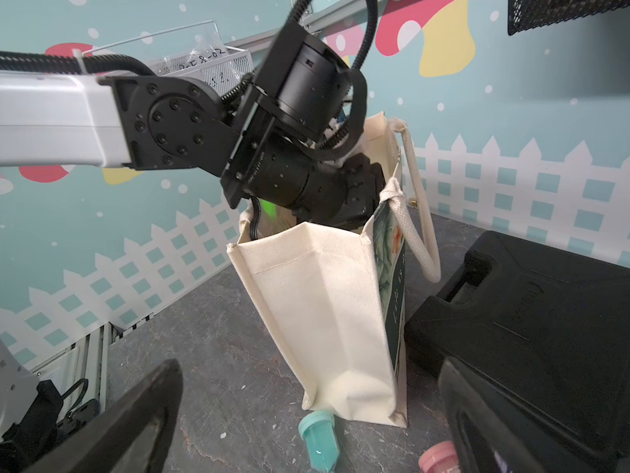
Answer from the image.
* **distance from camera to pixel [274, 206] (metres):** 0.263
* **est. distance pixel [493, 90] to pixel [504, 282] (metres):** 0.310
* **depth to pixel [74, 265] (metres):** 0.553
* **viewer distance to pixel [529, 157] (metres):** 0.454
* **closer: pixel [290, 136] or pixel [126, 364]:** pixel [290, 136]
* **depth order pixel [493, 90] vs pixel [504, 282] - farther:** pixel [493, 90]
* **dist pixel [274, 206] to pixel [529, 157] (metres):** 0.462
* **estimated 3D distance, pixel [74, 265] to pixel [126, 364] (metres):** 0.229
